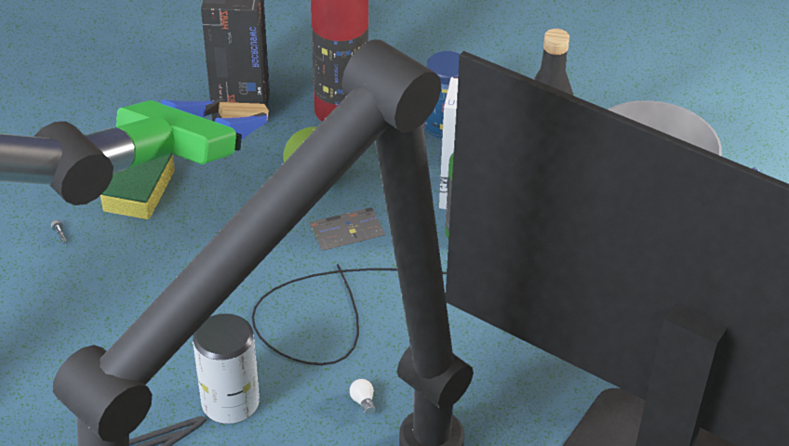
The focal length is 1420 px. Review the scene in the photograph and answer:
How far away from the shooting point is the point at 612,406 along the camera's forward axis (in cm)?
161.8

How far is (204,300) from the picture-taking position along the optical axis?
1127mm

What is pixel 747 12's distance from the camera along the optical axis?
217.0 cm

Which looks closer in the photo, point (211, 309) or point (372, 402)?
point (211, 309)

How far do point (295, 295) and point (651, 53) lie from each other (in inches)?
27.60

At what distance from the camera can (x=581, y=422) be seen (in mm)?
1602

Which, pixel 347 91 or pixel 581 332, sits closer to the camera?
pixel 347 91

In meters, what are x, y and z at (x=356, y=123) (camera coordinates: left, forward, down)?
(0.030, 1.123, -0.079)

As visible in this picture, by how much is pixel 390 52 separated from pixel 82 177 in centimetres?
41.2

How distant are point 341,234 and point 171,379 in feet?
1.00

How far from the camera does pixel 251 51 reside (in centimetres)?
187.8

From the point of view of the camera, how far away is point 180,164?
6.266ft

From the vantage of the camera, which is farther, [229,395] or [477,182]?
[229,395]

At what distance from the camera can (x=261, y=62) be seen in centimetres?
190.6

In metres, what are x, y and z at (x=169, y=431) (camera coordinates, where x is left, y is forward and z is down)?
(0.253, 1.593, 0.235)

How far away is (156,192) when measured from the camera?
1.84 meters

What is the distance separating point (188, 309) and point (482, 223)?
0.43 meters

